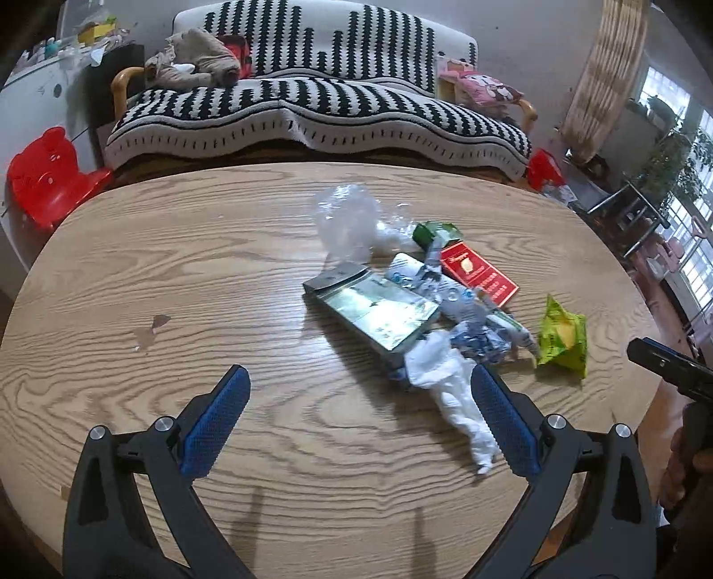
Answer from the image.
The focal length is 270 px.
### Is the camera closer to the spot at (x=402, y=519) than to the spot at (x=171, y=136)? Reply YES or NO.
YES

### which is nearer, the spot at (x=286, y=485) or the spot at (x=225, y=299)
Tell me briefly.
That's the spot at (x=286, y=485).

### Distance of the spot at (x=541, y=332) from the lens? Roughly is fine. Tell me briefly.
That's 9 in.

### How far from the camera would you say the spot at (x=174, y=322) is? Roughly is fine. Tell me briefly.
Estimated at 8 in.

